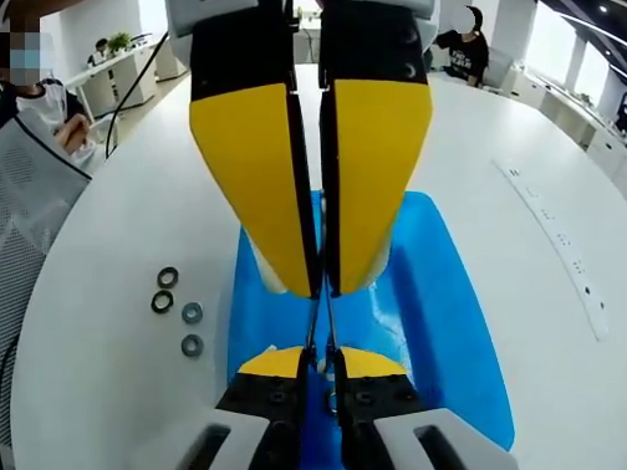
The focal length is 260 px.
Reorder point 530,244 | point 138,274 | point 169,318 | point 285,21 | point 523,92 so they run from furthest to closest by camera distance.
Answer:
point 523,92 > point 530,244 > point 138,274 > point 169,318 > point 285,21

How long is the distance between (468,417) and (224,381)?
0.455 ft

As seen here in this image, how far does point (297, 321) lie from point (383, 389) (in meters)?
0.093

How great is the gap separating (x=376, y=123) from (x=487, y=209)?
25.7cm

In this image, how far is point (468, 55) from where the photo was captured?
4.393 feet

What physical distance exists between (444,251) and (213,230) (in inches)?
6.89

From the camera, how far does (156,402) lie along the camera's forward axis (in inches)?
4.59

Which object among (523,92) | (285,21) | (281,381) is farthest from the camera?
(523,92)

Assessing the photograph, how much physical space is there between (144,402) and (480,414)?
0.625ft

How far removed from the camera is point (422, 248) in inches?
6.54

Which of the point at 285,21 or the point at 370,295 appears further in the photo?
the point at 370,295

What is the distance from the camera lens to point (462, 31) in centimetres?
123.7

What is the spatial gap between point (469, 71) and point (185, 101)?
1.968m

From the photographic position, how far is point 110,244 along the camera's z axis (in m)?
0.194

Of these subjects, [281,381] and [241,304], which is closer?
[281,381]

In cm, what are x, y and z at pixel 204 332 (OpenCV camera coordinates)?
(-7.1, 6.3, 15.2)

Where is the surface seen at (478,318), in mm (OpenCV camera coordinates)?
(82, 42, 108)

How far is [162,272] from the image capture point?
7.01 inches

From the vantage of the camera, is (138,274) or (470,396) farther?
(138,274)

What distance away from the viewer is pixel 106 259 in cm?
18.3

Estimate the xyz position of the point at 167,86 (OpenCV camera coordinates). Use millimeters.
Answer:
(-2057, -2047, 2822)

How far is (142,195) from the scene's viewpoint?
238mm

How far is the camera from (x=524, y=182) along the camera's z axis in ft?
0.919
